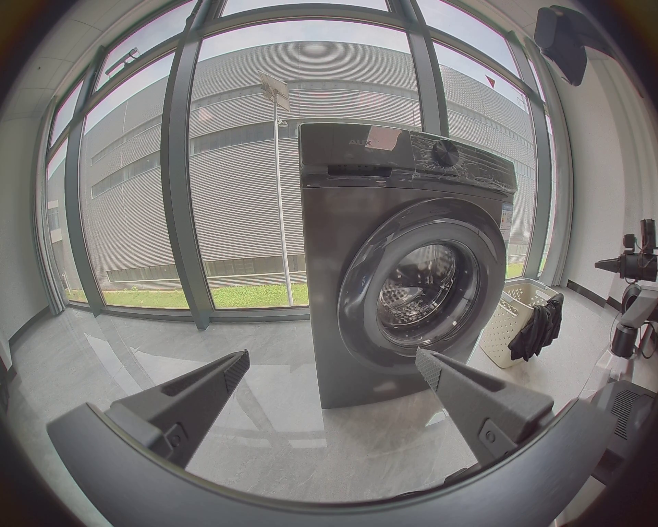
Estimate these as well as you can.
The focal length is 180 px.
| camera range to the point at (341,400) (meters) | 0.515 |
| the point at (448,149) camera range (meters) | 0.285 |
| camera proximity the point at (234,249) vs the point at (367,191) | point at (367,191) |
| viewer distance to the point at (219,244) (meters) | 0.966 |
